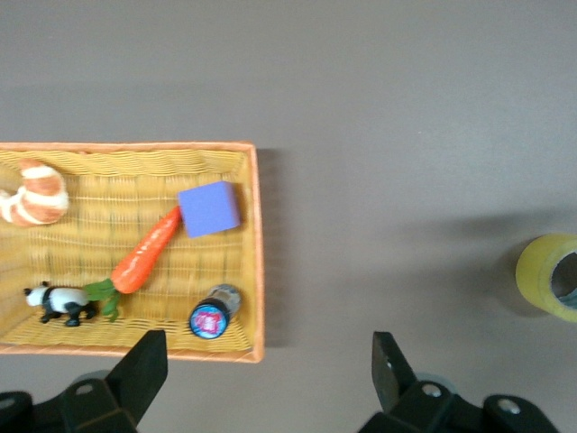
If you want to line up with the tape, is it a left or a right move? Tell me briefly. Horizontally, the tape is offset from the gripper to the right.
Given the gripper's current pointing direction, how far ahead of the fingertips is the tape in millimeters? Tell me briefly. Measured along the approach axis, the fingertips are short of the tape by 261mm.
